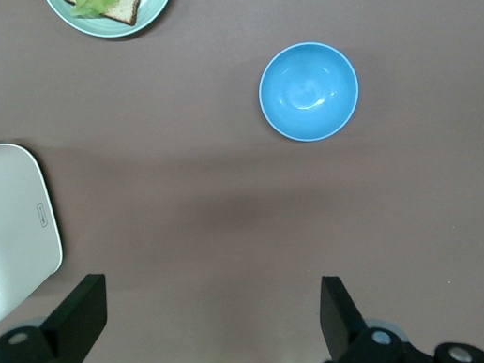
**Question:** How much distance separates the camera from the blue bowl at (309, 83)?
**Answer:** 53.1 cm

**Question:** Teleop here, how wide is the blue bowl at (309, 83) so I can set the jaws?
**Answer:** 13.6 cm

